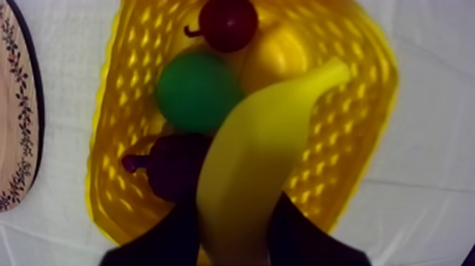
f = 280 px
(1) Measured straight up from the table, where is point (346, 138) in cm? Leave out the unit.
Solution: 6
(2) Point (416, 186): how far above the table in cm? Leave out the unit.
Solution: 0
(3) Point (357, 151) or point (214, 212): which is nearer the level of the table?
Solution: point (357, 151)
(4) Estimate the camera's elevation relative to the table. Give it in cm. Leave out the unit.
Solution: 24
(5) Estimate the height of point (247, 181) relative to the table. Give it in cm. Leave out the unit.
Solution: 16
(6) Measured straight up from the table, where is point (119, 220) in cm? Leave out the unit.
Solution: 9
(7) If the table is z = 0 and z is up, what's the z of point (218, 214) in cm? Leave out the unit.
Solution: 16
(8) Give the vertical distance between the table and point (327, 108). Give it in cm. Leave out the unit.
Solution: 3
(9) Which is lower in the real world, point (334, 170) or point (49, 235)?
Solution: point (49, 235)
